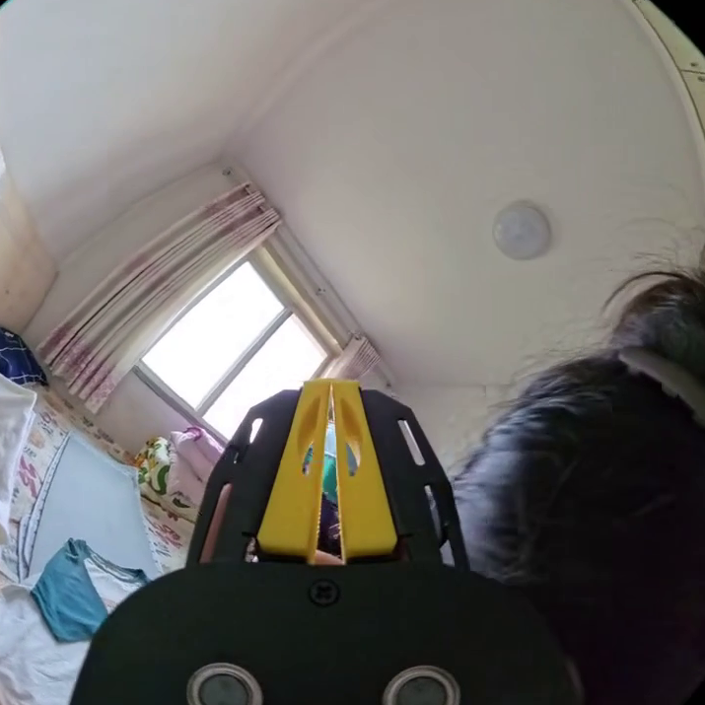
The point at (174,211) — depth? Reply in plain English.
Maybe 6.8 ft.

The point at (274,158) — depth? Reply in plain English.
Maybe 7.4 ft.

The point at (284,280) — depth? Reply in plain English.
Maybe 9.8 ft.

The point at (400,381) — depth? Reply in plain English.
Maybe 13.0 ft.

